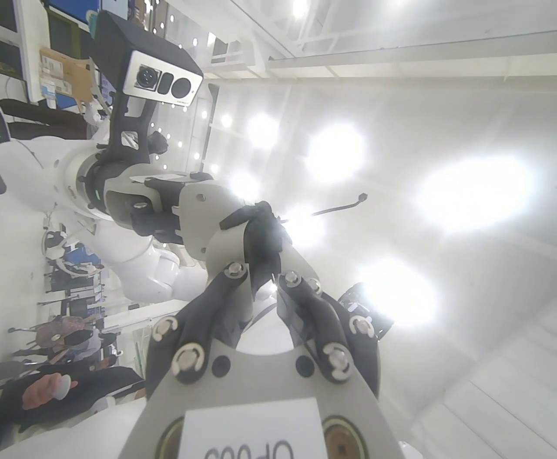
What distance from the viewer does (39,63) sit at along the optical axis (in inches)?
46.01

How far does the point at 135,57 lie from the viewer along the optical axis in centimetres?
11.8

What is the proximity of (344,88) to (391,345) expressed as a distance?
5.609 meters

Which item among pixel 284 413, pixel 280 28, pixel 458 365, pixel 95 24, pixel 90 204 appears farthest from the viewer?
pixel 280 28

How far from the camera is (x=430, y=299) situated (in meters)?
3.767

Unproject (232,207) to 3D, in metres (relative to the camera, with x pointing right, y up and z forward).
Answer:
(-0.025, 0.014, 0.135)

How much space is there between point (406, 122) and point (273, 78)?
3357 mm

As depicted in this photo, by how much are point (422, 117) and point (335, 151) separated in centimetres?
156.8

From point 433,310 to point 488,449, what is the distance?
6.976 ft

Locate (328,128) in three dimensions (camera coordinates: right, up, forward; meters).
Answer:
(1.375, 2.266, 4.391)

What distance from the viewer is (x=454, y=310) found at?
11.792ft

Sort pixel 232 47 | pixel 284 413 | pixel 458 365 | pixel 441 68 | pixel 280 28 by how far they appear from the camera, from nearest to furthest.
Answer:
pixel 284 413 → pixel 441 68 → pixel 458 365 → pixel 280 28 → pixel 232 47

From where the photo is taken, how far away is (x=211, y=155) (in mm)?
5931

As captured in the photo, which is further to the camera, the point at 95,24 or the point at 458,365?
the point at 458,365

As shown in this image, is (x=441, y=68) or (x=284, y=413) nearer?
(x=284, y=413)

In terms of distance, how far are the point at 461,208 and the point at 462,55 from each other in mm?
2353

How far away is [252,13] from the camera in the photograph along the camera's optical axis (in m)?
4.053

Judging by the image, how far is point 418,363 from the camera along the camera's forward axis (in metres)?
3.938

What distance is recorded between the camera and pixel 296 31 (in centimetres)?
446.7

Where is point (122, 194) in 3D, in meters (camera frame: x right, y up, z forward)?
(-0.106, 0.024, 0.141)

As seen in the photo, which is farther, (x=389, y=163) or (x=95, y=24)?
(x=389, y=163)

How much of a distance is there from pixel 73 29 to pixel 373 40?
4604 mm

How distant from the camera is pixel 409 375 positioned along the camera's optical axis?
13.159 ft
